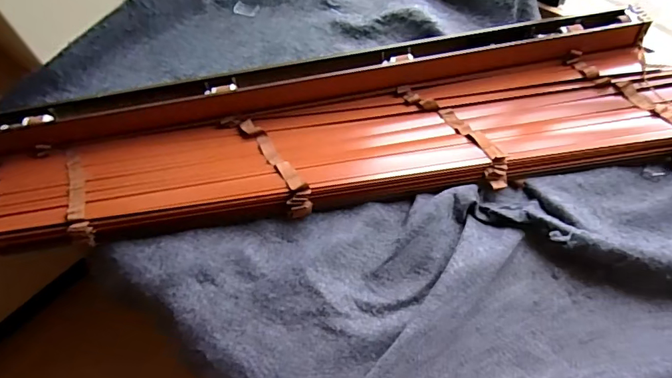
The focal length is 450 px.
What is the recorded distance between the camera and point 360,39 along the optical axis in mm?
1090

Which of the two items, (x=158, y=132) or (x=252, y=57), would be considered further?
(x=252, y=57)

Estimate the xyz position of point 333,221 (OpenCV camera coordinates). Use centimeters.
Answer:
(-0.3, 5.8, 79.8)

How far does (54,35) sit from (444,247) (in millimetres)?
940

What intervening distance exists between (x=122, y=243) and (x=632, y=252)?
2.729 ft

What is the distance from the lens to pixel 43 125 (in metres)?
0.99

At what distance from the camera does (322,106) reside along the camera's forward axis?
926 mm

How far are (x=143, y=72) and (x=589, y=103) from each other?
0.97 metres

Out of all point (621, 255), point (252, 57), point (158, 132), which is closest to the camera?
point (621, 255)

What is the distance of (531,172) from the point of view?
0.77 m

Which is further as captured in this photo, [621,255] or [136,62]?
[136,62]

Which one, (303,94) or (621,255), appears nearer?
(621,255)

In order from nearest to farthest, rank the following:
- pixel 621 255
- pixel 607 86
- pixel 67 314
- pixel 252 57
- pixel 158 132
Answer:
1. pixel 621 255
2. pixel 607 86
3. pixel 158 132
4. pixel 252 57
5. pixel 67 314

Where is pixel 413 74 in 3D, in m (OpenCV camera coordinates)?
(0.157, -0.229, 0.902)

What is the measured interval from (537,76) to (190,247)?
0.73m

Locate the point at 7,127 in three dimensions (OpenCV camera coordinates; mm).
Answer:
(-646, -120, 976)

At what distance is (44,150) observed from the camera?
970 millimetres

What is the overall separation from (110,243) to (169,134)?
9.94 inches

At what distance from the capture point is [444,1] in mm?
1116

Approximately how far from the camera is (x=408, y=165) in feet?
2.65

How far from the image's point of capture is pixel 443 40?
0.94 m

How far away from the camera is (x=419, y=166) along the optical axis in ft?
2.64

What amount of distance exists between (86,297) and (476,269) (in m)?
1.57
